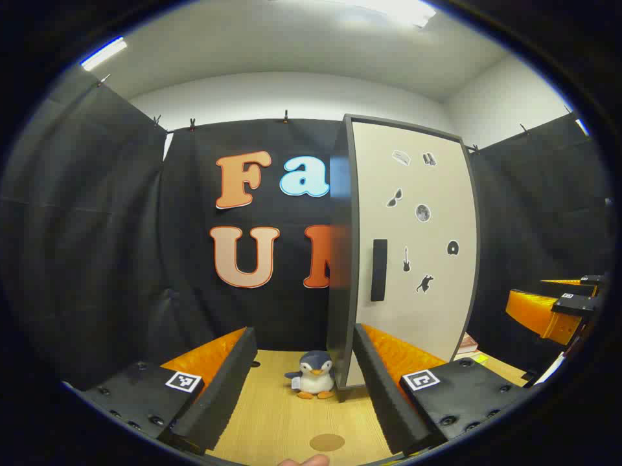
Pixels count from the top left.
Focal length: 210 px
Depth-wise, the spot at pixel (175, 328) exceeds the door at pixel (417, 259) by 30.8 centimetres.
Relative to the camera, the spot at pixel (297, 134) sits at a depth of 102.6 centimetres.
Measured from the camera, the closer of the small penguin plush at pixel (313, 375) and the spot at pixel (151, 269) is the small penguin plush at pixel (313, 375).
